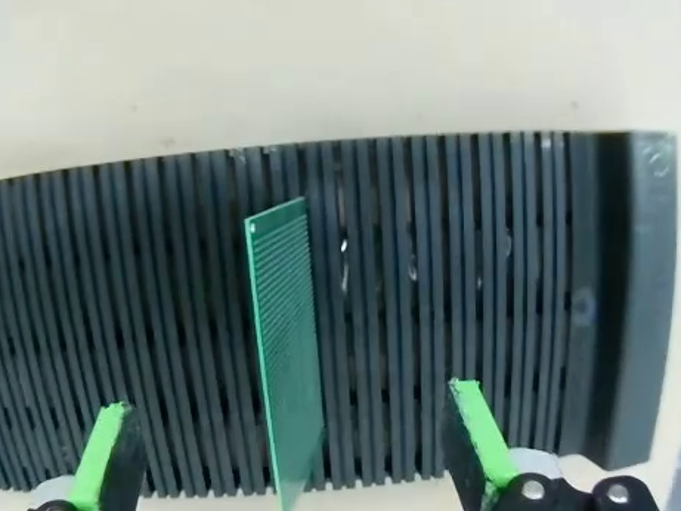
range to the long black ribbed rack at pixel (24, 344): 9.5 inches
camera depth of point (424, 3): 9.6 inches
depth at point (467, 263): 9.7 inches
point (430, 68) distance from lens: 9.8 inches
point (476, 126) observed depth: 10.1 inches
